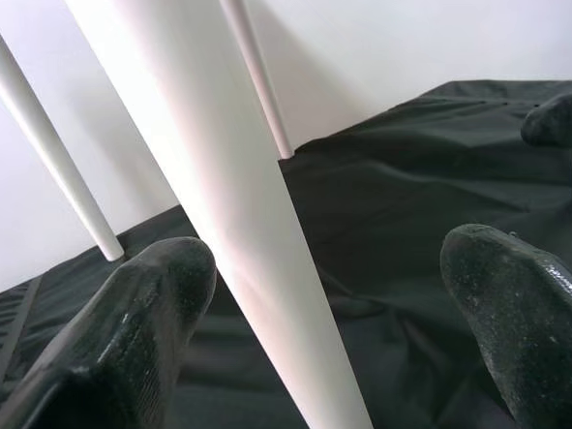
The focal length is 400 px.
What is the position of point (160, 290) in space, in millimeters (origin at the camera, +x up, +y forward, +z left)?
(-14, 72, 23)

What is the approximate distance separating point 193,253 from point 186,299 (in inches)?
0.46

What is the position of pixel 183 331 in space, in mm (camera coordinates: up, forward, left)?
(-24, 82, 21)

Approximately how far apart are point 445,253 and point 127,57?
0.322 ft

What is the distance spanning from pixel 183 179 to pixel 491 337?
9.5 cm

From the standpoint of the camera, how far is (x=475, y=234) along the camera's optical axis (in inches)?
3.62

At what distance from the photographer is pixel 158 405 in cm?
6.9

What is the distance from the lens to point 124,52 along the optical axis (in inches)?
4.22

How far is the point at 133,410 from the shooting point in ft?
0.203

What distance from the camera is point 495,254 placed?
0.267ft

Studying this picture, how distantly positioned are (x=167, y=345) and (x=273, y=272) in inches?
2.90

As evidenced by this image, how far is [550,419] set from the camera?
63mm

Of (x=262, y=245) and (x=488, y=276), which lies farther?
(x=262, y=245)

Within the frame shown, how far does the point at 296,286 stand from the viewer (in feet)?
0.499

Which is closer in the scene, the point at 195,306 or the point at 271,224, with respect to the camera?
the point at 195,306

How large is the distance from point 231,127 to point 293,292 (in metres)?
0.067

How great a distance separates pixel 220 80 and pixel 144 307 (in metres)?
0.074

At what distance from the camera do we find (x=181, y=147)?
4.72 inches

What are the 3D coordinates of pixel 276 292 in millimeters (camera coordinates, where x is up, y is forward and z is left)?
(-29, 149, 3)

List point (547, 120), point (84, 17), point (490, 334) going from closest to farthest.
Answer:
point (490, 334)
point (84, 17)
point (547, 120)

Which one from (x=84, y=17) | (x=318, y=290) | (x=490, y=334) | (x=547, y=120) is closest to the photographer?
(x=490, y=334)

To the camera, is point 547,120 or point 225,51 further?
point 547,120

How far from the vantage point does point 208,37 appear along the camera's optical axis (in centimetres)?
11.1
